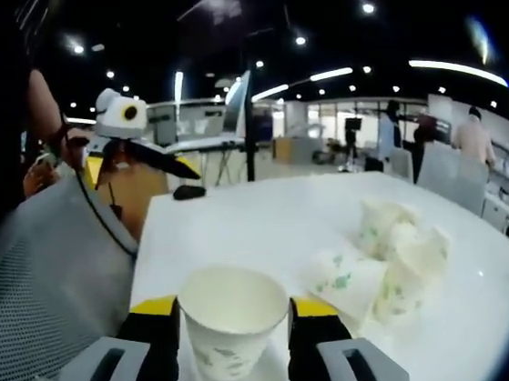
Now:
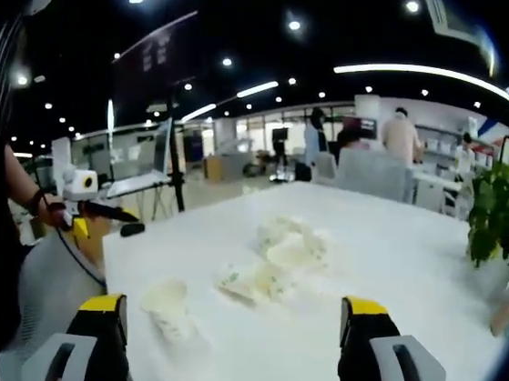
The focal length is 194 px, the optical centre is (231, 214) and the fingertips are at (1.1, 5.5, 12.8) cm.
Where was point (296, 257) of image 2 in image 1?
[427, 260]
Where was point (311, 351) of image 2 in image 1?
out of view
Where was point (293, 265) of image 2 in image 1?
[426, 271]
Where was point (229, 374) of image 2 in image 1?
out of view
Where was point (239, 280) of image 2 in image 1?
[351, 287]
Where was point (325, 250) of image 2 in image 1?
[446, 258]
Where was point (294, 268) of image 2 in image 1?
[428, 277]
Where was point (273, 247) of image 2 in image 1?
[398, 240]
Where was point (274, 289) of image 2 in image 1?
[389, 308]
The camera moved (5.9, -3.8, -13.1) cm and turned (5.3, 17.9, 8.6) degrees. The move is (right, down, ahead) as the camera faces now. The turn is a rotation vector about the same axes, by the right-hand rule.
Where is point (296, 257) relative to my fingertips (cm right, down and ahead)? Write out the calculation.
Match in image 1: (427, 260)
Lens distortion: too large to triangulate
Depth ≈ 29.6 cm
Right of the camera ≈ 10.4 cm
Down from the camera ≈ 7.0 cm
Offset = (right, down, depth) - fingertips = (10.4, 7.0, 29.6) - (1.1, 5.5, 12.8) = (9.3, 1.5, 16.8) cm
If I closed now, would that point be between the fingertips? no
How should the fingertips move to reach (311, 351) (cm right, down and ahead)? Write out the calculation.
Match in image 1: out of view, so can't triangulate
Depth ≈ 19.8 cm
Right of the camera ≈ 10.9 cm
Down from the camera ≈ 18.8 cm
Offset = (right, down, depth) - fingertips = (10.9, 18.8, 19.8) - (1.1, 5.5, 12.8) = (9.8, 13.3, 7.0) cm
If I closed now, would that point be between the fingertips? no
